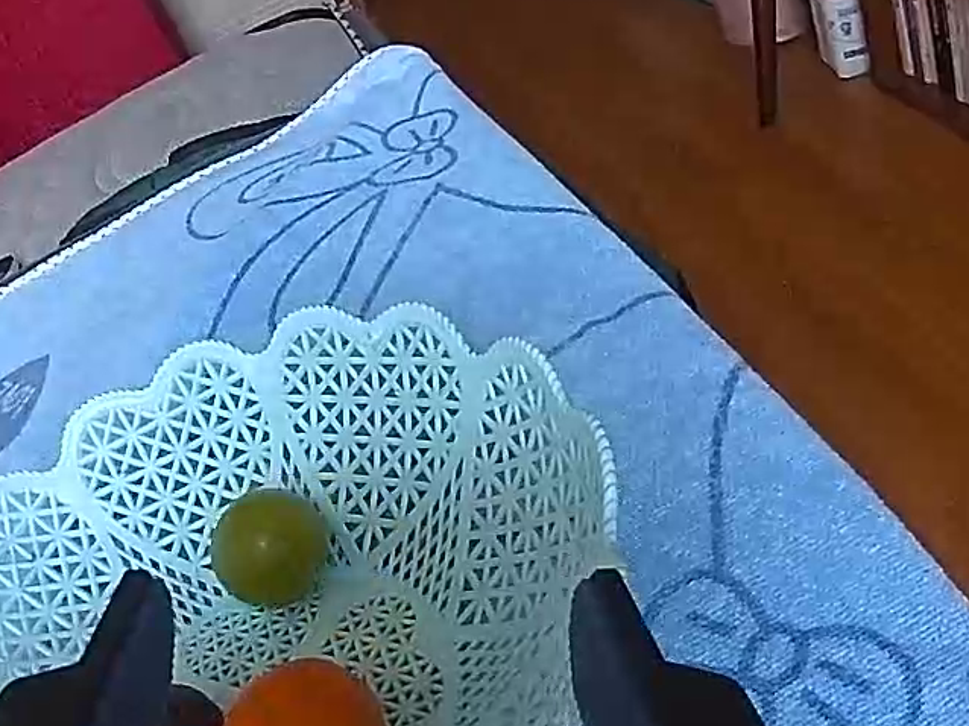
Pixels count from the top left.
Question: On the image's horizontal axis, does the white lattice basket at <462, 485> fall left or right of the green fruit at <268, 539>?
Answer: right

Question: Does the green fruit at <268, 539> have a width above 2 cm?
Answer: yes

